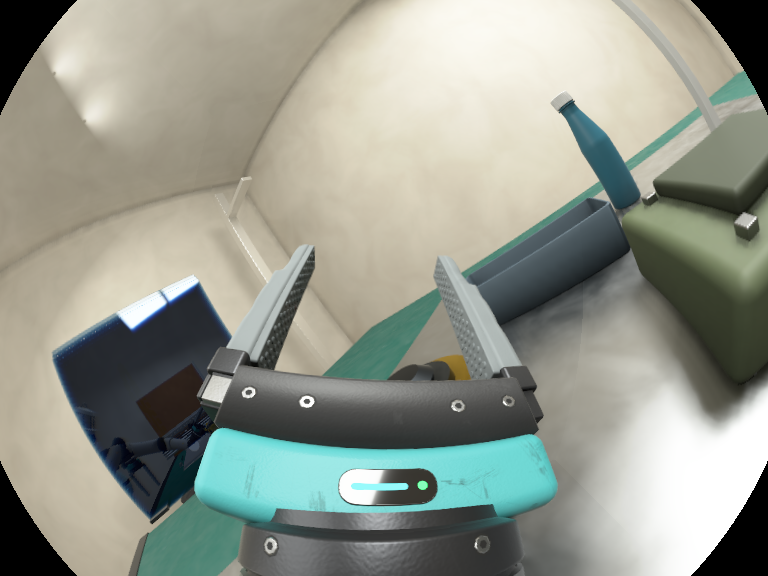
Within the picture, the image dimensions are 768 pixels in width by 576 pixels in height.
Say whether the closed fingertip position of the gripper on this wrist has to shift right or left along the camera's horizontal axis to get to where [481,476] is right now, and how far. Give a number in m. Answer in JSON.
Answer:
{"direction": "right", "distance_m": 0.026}

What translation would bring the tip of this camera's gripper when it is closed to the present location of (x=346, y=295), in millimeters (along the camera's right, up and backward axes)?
(-297, -78, -1863)

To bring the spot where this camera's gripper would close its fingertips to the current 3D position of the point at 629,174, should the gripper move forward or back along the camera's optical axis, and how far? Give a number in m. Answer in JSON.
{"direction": "forward", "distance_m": 0.034}

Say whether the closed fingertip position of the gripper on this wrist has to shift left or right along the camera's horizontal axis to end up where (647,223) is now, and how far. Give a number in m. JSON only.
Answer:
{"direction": "right", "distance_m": 0.161}

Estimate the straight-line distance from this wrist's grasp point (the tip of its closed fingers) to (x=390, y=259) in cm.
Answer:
155.3

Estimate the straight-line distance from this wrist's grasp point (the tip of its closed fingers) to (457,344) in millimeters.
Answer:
186

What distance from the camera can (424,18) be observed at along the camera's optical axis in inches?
35.47

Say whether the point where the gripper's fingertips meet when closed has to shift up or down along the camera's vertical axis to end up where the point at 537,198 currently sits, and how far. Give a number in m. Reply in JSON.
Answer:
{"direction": "up", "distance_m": 0.460}

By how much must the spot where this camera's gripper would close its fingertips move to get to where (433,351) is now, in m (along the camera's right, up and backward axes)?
(0.073, -0.104, -0.166)

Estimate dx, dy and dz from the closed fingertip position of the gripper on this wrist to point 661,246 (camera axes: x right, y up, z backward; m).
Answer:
(0.150, 0.004, 0.094)

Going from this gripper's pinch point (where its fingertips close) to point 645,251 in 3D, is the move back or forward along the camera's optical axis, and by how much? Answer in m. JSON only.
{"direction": "back", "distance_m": 0.070}

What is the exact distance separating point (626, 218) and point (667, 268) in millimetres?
59

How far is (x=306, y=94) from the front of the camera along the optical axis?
1467 mm

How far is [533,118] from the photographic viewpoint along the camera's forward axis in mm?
955

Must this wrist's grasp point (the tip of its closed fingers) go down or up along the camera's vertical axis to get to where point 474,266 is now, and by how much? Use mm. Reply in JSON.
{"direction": "up", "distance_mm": 44}

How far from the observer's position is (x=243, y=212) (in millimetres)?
2046

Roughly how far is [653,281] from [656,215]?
0.153ft

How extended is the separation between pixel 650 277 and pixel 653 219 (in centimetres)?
4.6

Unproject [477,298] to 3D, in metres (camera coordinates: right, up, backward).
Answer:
(0.047, -0.005, -0.122)

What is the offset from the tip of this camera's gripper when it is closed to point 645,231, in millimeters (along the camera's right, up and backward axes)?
(159, 15, 78)
